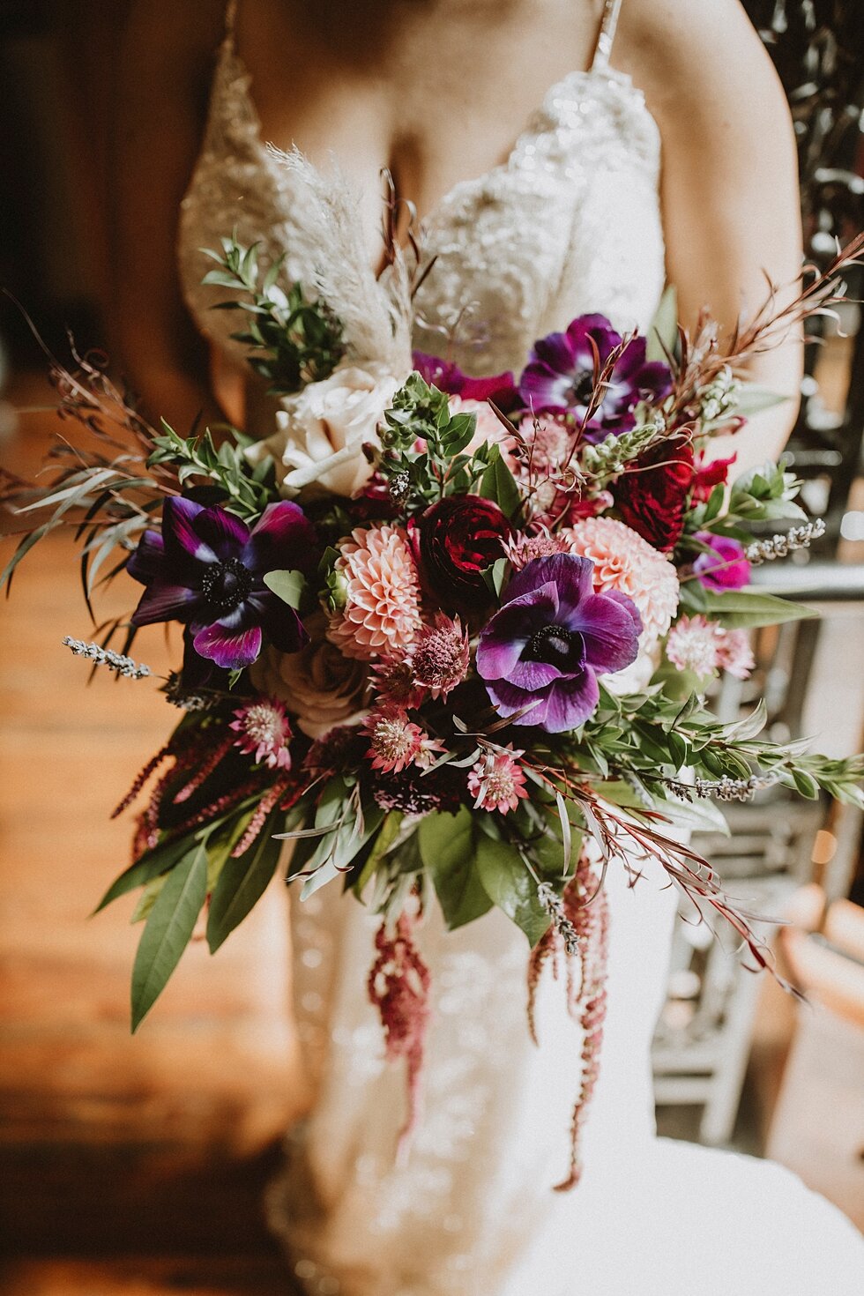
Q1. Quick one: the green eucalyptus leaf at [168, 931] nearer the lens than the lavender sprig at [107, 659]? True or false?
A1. False

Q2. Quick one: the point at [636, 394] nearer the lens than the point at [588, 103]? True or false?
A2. True

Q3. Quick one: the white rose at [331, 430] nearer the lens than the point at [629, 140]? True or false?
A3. True

